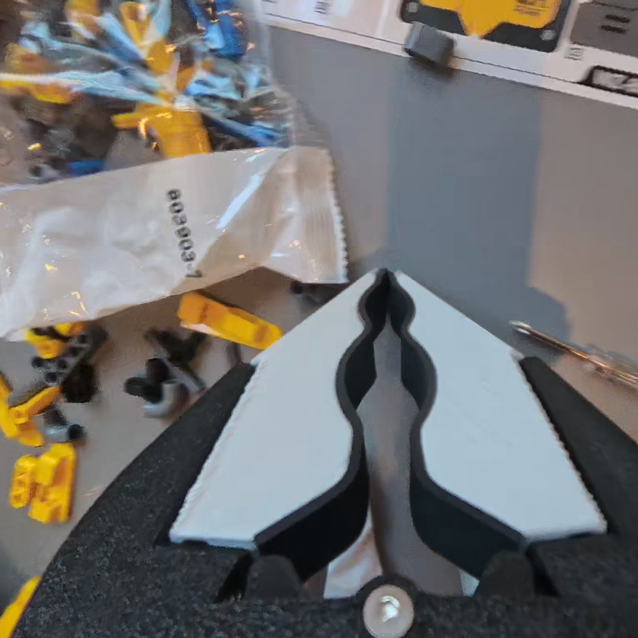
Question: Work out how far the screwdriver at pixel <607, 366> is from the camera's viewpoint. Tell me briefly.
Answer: Approximately 5.3 inches.

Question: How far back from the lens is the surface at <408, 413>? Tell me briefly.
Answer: I'd estimate 6.5 inches.

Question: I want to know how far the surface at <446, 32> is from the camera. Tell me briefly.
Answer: It's about 5.4 inches away.

